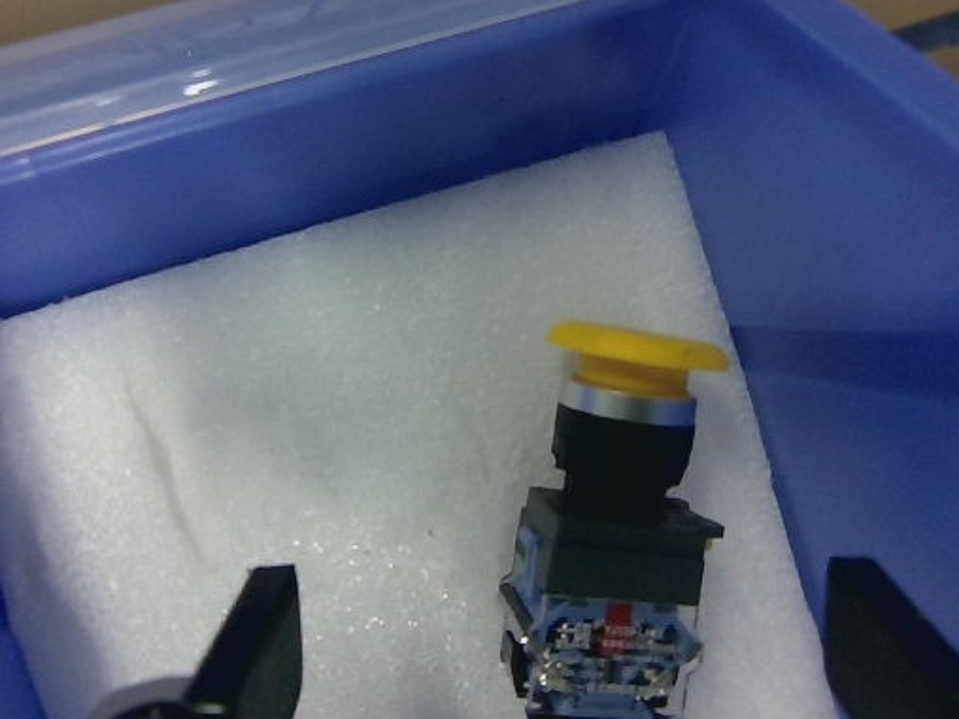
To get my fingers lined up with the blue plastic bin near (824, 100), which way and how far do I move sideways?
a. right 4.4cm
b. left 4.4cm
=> a
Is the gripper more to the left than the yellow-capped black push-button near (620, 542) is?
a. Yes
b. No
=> a
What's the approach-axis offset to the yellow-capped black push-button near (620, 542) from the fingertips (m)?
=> 0.013m
